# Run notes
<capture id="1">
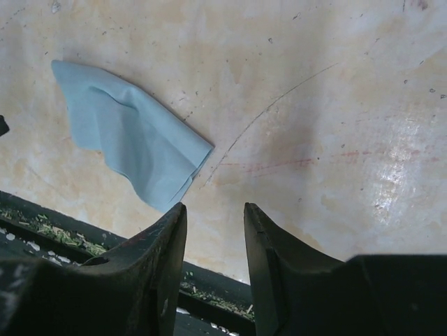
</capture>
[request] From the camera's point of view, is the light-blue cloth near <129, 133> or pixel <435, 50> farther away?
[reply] light-blue cloth near <129, 133>
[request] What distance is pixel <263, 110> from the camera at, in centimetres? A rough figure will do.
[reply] 16
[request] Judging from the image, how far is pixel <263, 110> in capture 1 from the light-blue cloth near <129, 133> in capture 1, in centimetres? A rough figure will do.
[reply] 9
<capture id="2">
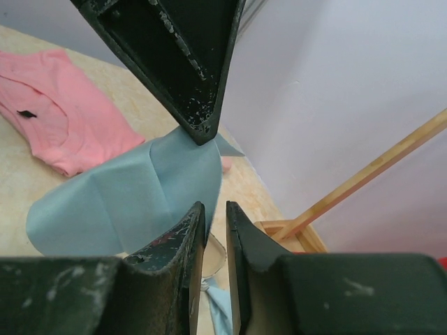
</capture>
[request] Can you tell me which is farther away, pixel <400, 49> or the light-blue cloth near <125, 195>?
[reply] pixel <400, 49>
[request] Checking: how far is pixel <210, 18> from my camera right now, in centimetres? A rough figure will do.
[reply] 11
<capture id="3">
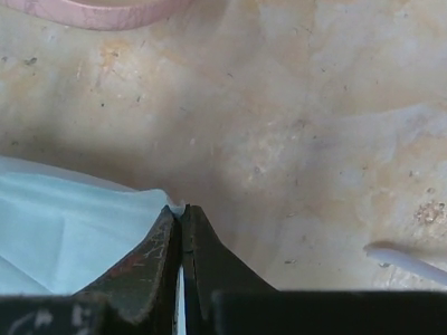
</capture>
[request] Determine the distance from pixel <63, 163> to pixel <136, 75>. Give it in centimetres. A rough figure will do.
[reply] 5
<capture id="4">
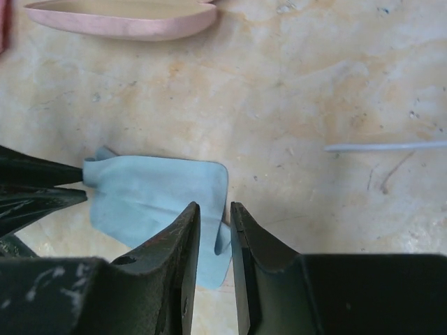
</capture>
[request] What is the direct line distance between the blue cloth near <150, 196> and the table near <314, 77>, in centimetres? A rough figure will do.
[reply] 14
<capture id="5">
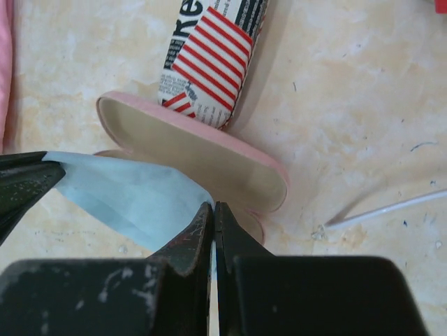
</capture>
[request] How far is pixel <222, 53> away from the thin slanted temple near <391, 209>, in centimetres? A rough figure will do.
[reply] 17
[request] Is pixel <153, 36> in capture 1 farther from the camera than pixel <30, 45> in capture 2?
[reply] No.
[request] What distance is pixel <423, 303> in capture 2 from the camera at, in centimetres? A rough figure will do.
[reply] 3
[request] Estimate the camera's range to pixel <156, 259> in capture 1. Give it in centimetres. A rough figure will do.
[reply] 8
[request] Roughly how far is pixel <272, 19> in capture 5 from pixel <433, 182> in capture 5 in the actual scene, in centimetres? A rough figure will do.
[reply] 18
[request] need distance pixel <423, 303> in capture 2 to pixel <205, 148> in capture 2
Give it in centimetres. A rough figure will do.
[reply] 13
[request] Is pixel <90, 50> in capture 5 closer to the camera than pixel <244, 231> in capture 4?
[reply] No.
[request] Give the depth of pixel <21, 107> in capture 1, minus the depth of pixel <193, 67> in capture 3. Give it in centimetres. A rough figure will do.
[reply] 6
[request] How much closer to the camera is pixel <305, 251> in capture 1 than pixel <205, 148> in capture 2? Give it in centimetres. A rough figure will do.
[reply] 7
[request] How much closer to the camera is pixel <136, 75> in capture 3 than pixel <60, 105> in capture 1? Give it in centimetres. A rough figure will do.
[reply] 4
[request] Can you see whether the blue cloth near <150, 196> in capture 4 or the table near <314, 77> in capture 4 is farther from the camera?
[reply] blue cloth
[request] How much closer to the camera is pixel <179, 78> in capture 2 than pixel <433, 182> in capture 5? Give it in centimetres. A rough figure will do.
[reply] 7
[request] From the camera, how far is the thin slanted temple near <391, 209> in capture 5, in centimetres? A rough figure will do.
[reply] 20
